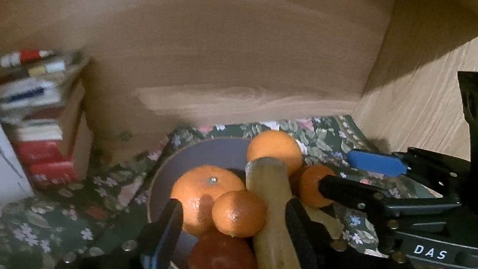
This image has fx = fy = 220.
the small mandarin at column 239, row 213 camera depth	12.9 cm
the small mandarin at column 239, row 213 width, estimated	3.7 cm
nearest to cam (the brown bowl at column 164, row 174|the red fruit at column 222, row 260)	the red fruit
